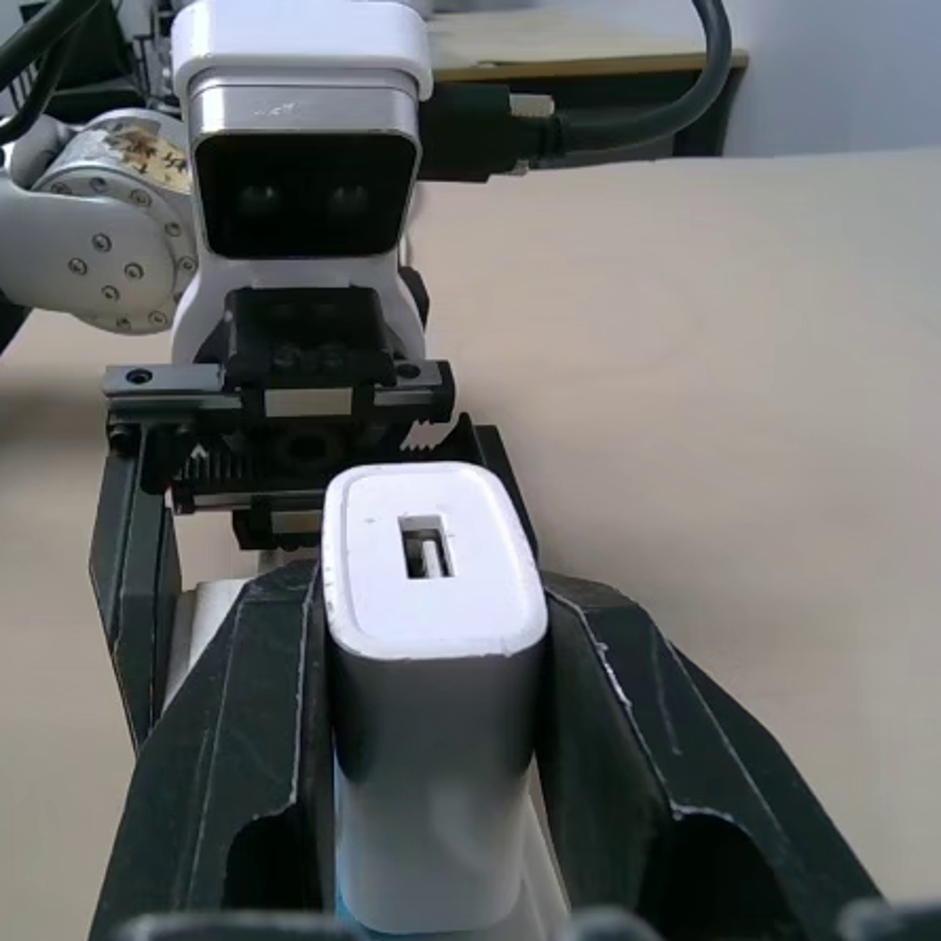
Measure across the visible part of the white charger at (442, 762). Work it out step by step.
Actual size ≈ 5.7 cm
Edges: (428, 463), (450, 932)
Apparent size = sqrt((450 - 428)^2 + (932 - 463)^2) = 470 px
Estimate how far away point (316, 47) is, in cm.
13.7
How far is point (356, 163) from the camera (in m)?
0.149
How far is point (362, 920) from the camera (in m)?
0.098
